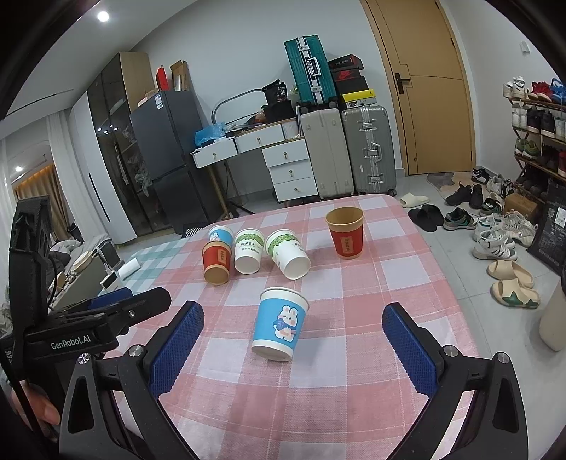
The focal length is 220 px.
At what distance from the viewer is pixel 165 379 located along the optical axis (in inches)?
2.50

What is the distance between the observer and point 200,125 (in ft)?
6.149

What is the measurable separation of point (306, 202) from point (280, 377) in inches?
66.37

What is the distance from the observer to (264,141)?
155.2 centimetres

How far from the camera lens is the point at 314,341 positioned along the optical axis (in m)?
0.284

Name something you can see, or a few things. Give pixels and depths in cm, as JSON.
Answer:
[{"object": "grey tiled floor", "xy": [437, 197], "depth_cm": 144.0}, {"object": "tan door", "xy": [428, 88], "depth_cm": 140.4}, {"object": "checked tablecloth", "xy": [353, 400], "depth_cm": 19.6}]

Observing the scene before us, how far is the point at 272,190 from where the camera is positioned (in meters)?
2.219

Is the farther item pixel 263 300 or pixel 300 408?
pixel 263 300

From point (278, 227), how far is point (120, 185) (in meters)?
2.592

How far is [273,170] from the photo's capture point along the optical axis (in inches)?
66.45

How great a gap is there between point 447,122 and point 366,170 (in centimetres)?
123.7

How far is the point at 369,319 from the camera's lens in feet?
0.946

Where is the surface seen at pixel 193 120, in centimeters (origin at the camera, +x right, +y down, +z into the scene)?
(-100.2, -126.1, 176.9)

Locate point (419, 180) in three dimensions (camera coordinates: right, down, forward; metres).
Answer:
(1.231, -0.630, 1.801)

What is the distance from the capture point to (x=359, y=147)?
1.449m

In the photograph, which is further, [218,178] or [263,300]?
[218,178]

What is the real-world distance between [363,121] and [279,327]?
61.12 inches

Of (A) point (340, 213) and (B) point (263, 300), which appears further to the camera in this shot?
(A) point (340, 213)
